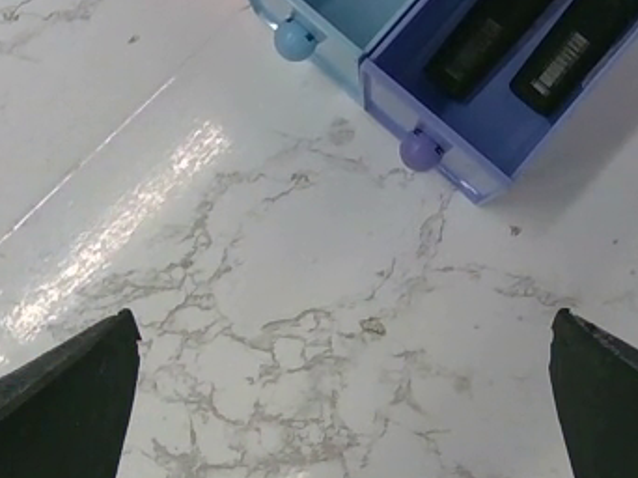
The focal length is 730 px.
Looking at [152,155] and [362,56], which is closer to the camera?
[362,56]

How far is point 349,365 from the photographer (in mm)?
350

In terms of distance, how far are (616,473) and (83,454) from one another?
86mm

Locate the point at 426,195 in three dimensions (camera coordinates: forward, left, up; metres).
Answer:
(0.351, -0.052, 0.021)

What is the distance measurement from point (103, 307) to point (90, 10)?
0.495ft

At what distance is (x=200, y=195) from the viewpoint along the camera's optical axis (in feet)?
1.190

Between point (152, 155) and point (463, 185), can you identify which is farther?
point (152, 155)

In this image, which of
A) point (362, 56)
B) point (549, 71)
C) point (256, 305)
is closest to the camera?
point (362, 56)

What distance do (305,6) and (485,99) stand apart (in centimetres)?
10.8

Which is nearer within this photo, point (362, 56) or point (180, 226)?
point (362, 56)

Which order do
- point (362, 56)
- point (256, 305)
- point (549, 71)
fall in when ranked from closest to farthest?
1. point (362, 56)
2. point (549, 71)
3. point (256, 305)

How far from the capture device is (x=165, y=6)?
0.372m

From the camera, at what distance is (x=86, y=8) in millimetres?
376

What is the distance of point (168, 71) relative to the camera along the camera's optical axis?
36.9 centimetres

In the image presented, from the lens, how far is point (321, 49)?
0.323 meters

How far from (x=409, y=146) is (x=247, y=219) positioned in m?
0.093

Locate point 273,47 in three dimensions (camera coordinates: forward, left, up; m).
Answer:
(0.364, 0.022, 0.095)

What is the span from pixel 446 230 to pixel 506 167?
0.041 m

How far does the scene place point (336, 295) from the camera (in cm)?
35.2

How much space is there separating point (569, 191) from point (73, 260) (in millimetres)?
245

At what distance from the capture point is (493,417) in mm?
341

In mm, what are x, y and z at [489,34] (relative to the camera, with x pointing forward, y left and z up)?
(334, -79, 95)

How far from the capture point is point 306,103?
360 millimetres
